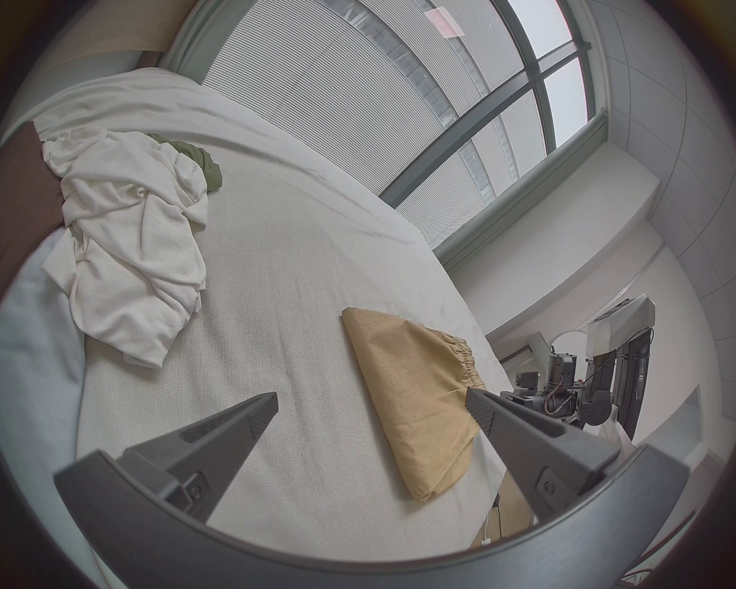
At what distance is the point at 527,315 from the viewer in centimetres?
173.1

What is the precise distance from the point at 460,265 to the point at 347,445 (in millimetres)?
2050

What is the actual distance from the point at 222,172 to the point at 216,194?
0.074 metres

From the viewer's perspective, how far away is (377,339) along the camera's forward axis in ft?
0.859

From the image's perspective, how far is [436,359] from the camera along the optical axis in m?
0.320

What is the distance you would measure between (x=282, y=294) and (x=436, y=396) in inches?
10.09

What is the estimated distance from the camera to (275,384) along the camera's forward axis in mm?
165

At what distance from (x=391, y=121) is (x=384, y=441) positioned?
1.433m

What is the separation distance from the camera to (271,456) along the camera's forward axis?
12.2 centimetres

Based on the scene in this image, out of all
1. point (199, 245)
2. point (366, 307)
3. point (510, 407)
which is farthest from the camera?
point (366, 307)

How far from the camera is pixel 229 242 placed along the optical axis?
21.0cm

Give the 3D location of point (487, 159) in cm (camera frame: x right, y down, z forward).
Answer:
(89.4, -101.8, 116.0)

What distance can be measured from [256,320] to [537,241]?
2267 mm

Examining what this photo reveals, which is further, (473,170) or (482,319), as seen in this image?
(482,319)

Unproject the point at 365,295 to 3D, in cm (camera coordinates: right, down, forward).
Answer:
(-0.5, -0.1, 36.1)

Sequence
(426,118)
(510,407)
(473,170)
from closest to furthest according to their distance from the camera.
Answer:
(510,407)
(426,118)
(473,170)

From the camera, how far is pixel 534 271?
1.527 meters

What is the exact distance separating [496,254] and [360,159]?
5.114ft

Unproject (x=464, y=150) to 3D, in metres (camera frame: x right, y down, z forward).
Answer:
(0.660, -0.995, 1.090)

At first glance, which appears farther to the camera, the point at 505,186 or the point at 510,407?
the point at 505,186

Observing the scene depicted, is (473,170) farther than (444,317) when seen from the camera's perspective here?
Yes

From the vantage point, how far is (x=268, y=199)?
31.4 centimetres

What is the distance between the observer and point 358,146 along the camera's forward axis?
1024 millimetres
